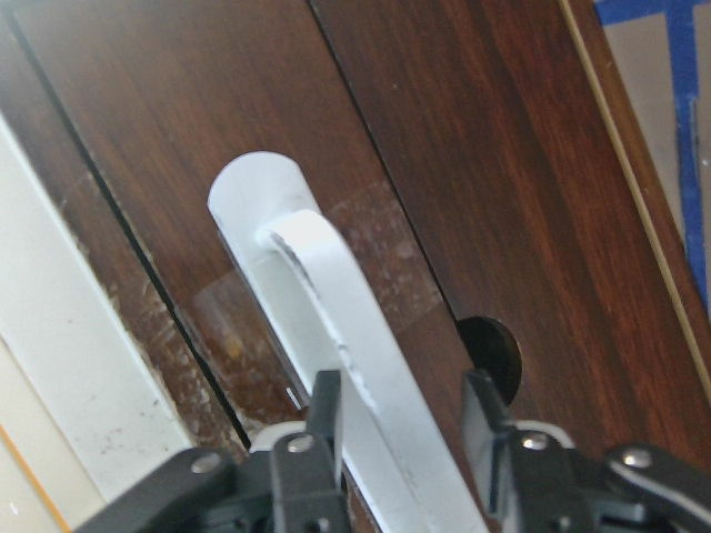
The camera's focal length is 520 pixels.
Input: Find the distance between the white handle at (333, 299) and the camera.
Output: Approximately 13.3 centimetres.
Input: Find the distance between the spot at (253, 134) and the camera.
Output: Approximately 15.6 centimetres.
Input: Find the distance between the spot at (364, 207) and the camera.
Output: Approximately 17.0 centimetres.
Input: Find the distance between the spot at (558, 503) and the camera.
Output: Approximately 8.1 centimetres.
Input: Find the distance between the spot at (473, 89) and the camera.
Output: Approximately 18.5 centimetres.
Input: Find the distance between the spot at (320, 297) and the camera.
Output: Approximately 13.2 centimetres.
